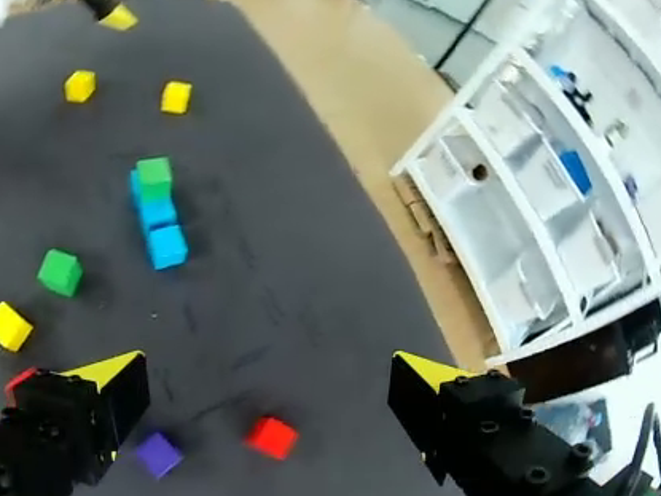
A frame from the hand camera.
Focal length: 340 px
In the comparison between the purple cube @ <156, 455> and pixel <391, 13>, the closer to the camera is the purple cube @ <156, 455>.
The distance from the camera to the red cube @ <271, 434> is 26 centimetres.
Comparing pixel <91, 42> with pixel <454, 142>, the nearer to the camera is pixel <91, 42>.
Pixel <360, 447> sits 32 centimetres from the camera.
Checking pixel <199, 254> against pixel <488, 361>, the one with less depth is pixel <199, 254>.
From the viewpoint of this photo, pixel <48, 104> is 31 centimetres away.
